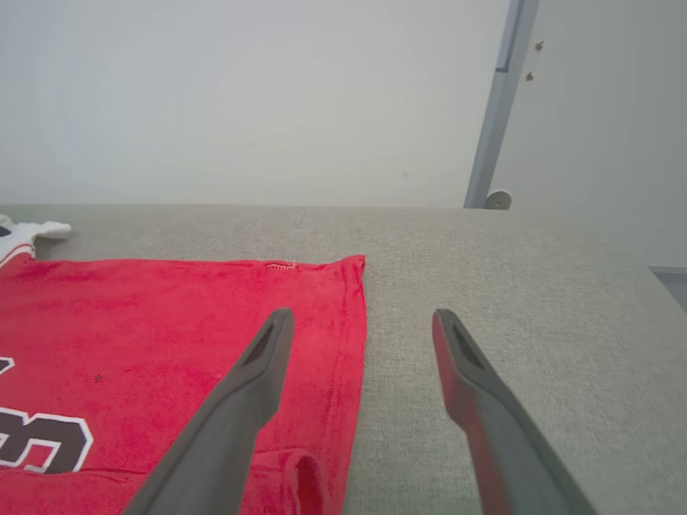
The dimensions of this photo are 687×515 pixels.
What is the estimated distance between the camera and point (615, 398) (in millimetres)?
206

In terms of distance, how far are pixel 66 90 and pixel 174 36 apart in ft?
0.610

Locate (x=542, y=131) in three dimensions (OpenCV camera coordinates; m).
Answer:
(0.295, -0.188, 0.509)

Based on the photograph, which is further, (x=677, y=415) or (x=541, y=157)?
(x=541, y=157)

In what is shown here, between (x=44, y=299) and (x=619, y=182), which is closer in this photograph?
(x=44, y=299)

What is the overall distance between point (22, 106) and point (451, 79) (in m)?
0.602

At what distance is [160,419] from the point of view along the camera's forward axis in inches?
7.85

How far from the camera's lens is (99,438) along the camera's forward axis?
193 millimetres

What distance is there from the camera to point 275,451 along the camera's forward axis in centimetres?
17.6

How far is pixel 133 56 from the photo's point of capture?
45.1 centimetres

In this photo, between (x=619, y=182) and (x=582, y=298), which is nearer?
(x=582, y=298)

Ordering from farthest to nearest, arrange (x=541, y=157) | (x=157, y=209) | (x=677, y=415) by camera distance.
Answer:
(x=541, y=157) > (x=157, y=209) > (x=677, y=415)

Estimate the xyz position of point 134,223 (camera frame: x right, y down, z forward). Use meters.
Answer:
(-0.207, -0.033, 0.355)

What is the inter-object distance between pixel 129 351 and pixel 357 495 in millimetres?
168

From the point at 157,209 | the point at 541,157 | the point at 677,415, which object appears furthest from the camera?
the point at 541,157

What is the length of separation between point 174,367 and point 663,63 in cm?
66.6

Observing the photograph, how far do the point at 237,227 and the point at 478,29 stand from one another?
366mm

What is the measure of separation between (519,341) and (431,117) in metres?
0.351

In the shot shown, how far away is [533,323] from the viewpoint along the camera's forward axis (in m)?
0.249

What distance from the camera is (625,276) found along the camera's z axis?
291 mm

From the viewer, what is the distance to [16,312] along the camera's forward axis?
0.854 ft

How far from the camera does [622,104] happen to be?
1.560 ft

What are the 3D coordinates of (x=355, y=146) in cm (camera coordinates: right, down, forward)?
(1.8, -16.2, 51.4)
